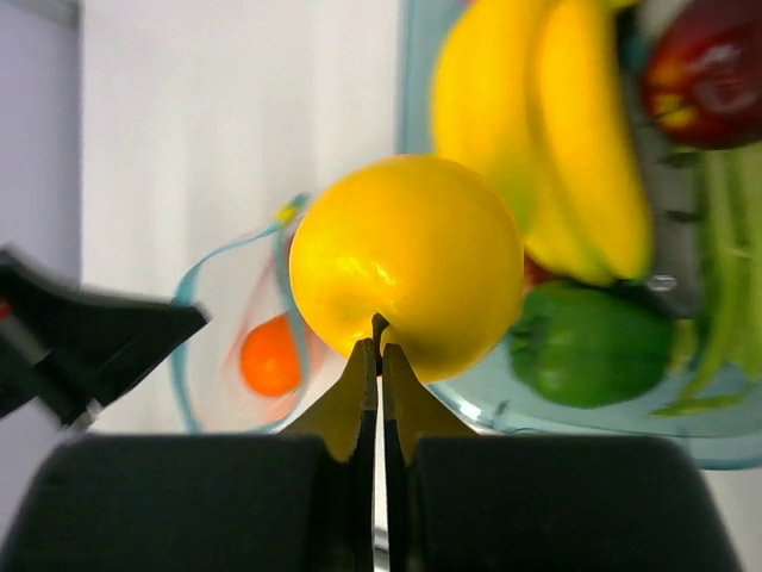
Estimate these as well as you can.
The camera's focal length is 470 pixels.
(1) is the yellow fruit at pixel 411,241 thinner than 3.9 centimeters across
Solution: no
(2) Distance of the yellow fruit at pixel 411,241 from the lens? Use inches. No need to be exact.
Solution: It's 6 inches away.
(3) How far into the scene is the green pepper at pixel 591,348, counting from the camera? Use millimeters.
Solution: 260 millimeters.
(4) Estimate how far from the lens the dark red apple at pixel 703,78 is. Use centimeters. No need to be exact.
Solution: About 22 centimeters from the camera.
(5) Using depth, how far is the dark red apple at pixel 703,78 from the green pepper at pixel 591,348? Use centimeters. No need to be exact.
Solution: They're about 14 centimeters apart.
